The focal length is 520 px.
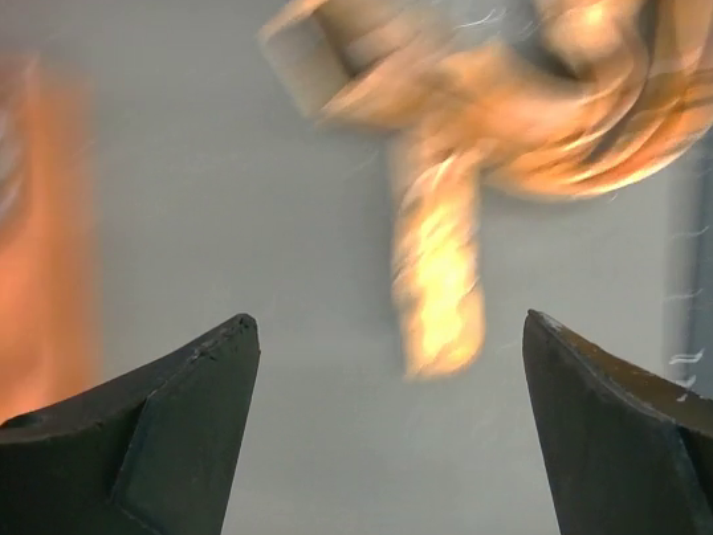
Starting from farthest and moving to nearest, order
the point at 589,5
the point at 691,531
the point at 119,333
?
the point at 119,333
the point at 589,5
the point at 691,531

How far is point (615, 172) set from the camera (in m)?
0.277

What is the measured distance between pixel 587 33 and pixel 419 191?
0.126 meters

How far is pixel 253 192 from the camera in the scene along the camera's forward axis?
31.8cm

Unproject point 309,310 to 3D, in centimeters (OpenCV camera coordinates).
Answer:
(-2.9, 2.7, 32.6)

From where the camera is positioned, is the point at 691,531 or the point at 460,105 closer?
the point at 691,531

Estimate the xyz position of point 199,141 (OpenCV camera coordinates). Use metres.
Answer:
(-0.095, -0.077, 0.316)

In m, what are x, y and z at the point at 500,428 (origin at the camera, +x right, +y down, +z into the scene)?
(0.092, 0.102, 0.325)

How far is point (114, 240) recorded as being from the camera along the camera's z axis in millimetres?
332

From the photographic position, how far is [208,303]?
0.333 m

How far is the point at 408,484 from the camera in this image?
0.338 meters

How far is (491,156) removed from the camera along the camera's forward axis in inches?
11.36

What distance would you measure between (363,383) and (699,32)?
0.282m

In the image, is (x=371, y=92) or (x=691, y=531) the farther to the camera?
(x=371, y=92)

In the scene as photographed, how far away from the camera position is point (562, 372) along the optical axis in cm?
11.2

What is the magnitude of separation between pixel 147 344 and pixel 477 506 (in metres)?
0.239

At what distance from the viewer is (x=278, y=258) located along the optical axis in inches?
12.71

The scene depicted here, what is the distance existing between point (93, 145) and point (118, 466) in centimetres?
29.7

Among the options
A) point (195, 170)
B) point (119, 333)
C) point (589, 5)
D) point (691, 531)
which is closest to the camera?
point (691, 531)

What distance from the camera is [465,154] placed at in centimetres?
28.9

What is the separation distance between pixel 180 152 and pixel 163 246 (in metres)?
0.059

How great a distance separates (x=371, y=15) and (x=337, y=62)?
33 millimetres

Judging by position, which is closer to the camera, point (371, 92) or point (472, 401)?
point (371, 92)
